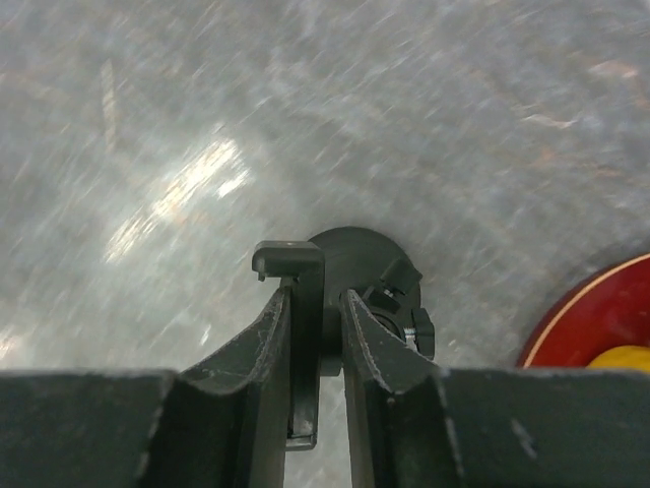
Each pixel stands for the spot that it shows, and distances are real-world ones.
Input: dist pixel (181, 256) to pixel (188, 231)?
Output: 0.022 m
Input: Estimate how far pixel (367, 352) lies from pixel (359, 353) in the physical scene.
Output: 0.007 m
Input: Pixel (367, 352) and pixel (633, 26): which one is nearer to the camera?
(1) pixel (633, 26)
(2) pixel (367, 352)
Output: 2
Input: What depth would a depth sensor at the camera report for pixel (83, 104)?
(1) 0.647 m
(2) 0.316 m
Output: 2
Input: Pixel (359, 353) is less than 0.06 m from camera, true?
(1) Yes
(2) No
Output: 2
